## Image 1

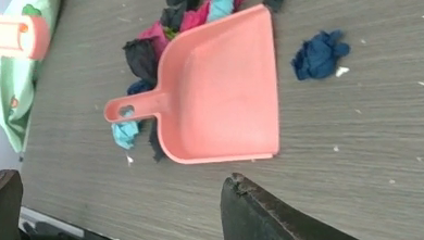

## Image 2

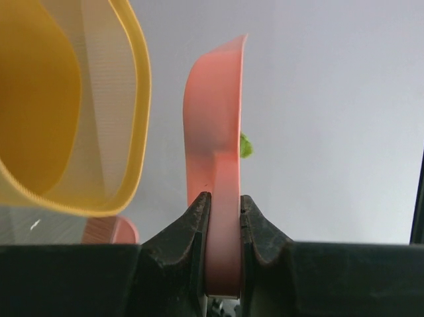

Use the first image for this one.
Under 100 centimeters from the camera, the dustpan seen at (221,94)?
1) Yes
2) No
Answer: 1
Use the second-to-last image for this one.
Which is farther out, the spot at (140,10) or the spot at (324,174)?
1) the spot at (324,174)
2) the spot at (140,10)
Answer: 2
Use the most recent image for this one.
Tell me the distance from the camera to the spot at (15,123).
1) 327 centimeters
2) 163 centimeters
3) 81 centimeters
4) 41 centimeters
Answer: 4
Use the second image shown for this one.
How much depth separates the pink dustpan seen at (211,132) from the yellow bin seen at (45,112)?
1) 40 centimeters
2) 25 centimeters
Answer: 2
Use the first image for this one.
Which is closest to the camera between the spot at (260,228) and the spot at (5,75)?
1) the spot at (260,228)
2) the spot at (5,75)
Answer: 1
